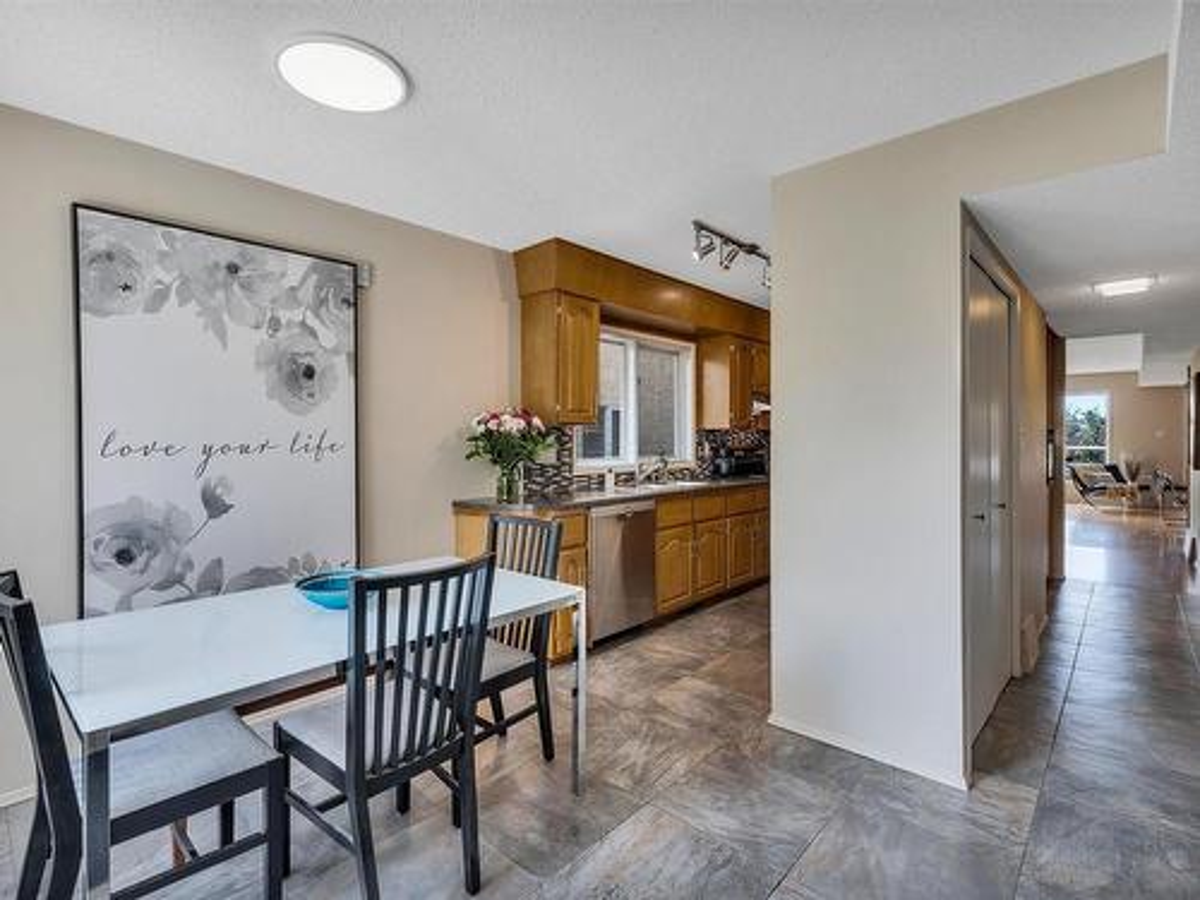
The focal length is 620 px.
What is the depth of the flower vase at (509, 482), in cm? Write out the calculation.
Endpoints: (517, 464), (516, 504)
True span ≈ 22.8 cm
Span in the image = √((517 − 516)² + (504 − 464)²) = 40 px
Distance from the camera = focal length × true span / span in the image = 620 × 22.8 / 40 = 353.4 cm
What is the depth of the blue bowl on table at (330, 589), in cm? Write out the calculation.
Endpoints: (295, 585), (351, 585)
True span ≈ 17.7 cm
Span in the image = 351 − 295 = 56 px
Distance from the camera = focal length × true span / span in the image = 620 × 17.7 / 56 = 196.0 cm
